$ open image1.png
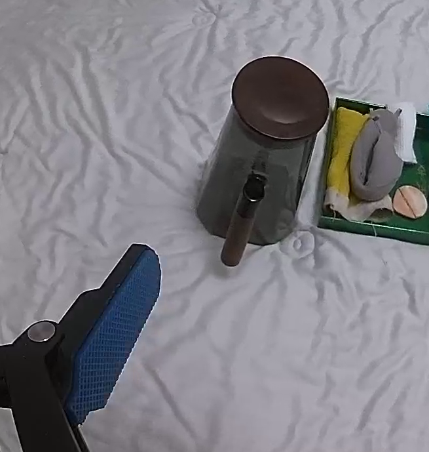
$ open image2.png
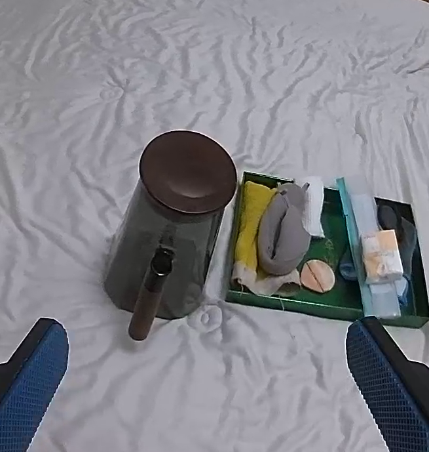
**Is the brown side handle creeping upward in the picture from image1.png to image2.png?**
No.

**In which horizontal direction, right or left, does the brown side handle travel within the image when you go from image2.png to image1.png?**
Right.

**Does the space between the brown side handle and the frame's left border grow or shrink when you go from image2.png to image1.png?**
Grow.

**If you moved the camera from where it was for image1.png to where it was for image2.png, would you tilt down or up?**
Up.

